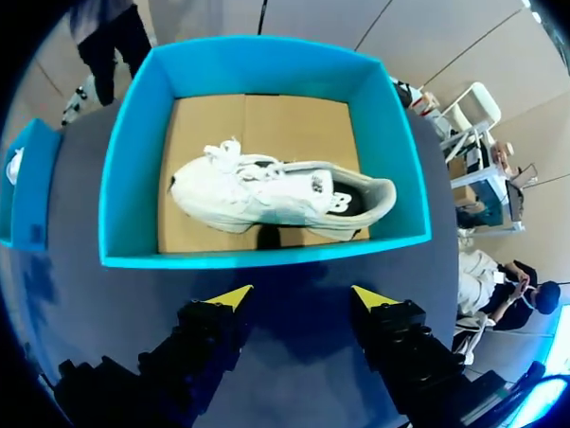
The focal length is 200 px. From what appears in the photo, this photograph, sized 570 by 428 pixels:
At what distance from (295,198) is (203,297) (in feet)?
0.705

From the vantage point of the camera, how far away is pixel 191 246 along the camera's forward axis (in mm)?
279

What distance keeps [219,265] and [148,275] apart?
0.210m

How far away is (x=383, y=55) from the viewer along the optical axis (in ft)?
3.742

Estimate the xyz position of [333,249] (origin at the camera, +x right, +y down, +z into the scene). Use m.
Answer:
(0.043, 0.032, 0.172)

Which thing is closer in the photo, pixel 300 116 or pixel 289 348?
pixel 289 348

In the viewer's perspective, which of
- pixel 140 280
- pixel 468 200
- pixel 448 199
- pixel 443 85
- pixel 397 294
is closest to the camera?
pixel 140 280

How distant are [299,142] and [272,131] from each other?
0.052 m

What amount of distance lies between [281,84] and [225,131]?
5.21 inches

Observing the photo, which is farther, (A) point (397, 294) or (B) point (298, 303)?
(A) point (397, 294)

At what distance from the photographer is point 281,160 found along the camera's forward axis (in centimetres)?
32.2

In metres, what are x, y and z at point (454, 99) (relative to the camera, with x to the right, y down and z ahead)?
(1.665, -1.169, 1.194)

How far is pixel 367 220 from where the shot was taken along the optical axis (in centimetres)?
22.5

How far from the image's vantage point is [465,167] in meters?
0.796

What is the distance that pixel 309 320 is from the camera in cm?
29.4

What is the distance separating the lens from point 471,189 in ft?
2.574

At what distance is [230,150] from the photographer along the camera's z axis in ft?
0.708

